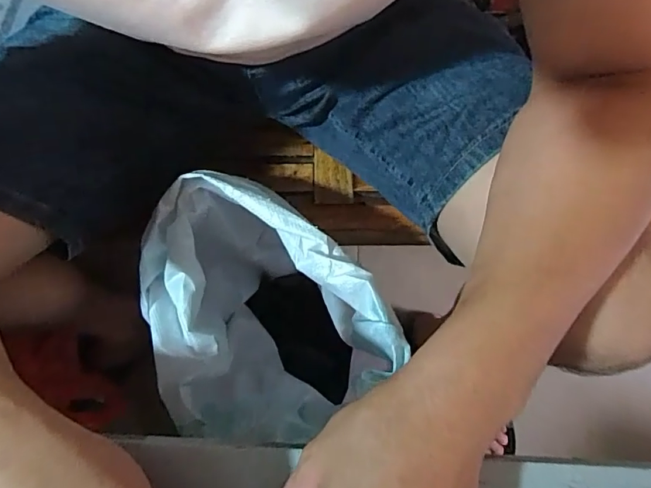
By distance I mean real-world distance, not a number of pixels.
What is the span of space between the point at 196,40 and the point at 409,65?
7.85 inches

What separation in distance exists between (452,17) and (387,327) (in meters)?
0.277

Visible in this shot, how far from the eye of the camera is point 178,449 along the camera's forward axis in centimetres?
26.6

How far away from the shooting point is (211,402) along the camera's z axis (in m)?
0.518

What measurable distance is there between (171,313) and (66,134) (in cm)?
20.5

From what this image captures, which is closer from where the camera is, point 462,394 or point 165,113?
point 462,394

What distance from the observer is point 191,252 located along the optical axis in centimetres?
47.3

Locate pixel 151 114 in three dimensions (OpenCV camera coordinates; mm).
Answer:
(-166, -124, 440)

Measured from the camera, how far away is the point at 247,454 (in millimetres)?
263

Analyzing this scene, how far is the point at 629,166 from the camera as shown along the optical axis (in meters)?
0.249

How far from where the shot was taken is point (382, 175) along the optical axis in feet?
1.459

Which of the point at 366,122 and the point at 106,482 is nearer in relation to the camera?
the point at 106,482

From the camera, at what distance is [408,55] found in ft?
1.335

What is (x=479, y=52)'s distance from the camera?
376mm

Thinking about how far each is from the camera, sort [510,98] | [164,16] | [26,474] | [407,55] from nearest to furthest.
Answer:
[26,474] → [164,16] → [510,98] → [407,55]

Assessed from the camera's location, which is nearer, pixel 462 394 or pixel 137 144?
pixel 462 394

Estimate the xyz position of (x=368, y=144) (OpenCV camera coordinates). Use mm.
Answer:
(41, -95, 440)

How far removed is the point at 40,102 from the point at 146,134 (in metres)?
0.087

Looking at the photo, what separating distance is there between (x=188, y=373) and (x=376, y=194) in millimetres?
294

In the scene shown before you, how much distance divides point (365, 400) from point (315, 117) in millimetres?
334

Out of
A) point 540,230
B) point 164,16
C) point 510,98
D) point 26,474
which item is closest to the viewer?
point 26,474

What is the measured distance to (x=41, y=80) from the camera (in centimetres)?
38.6

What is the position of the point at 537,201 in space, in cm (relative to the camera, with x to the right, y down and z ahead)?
(11.2, -2.2, 24.3)
